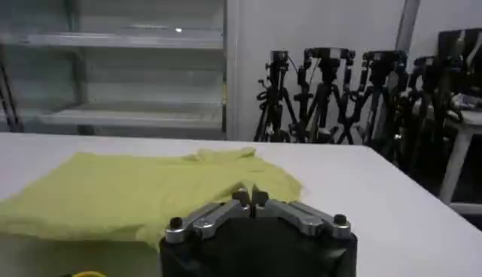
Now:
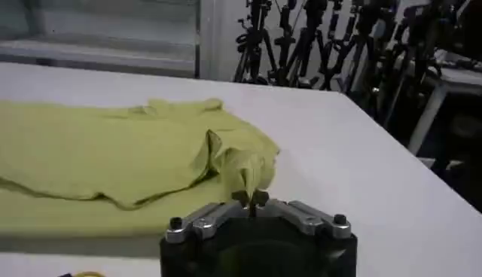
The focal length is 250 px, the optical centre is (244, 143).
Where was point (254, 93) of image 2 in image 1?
[283, 151]
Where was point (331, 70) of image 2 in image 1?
[350, 119]
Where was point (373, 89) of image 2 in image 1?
[395, 136]
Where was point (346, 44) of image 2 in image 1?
[361, 94]
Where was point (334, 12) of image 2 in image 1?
[346, 67]
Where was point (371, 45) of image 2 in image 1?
[387, 94]
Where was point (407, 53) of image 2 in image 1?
[423, 99]
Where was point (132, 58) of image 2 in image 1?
[164, 120]
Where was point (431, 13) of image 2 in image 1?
[440, 61]
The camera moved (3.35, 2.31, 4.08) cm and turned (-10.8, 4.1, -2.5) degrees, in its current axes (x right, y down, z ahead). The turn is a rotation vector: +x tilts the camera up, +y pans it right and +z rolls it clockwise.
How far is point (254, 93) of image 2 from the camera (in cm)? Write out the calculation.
Same point in image 1: (283, 151)
Lens distortion: small
With the camera's turn undone = (283, 151) rotated by (10.8, -4.1, 2.5) degrees = (266, 105)
Disparity in x = 266 - 254 = 12 px
Pixels from centre = 266 - 244 = 22 px
Depth = (focal length × move right - pixels from centre × move ahead) / disparity = (250 × 3.35 - 22 × 4.08) / 12 = (837.5 - 89.76) / 12 = 747.74 / 12 = 62.3 cm
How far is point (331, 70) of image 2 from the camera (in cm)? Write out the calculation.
Same point in image 1: (350, 119)
Lens distortion: small
With the camera's turn undone = (350, 119) rotated by (10.8, -4.1, 2.5) degrees = (335, 76)
Disparity in y = 76 - 70 = 6 px, too small to triangulate
Depth ≈ 143.7 cm
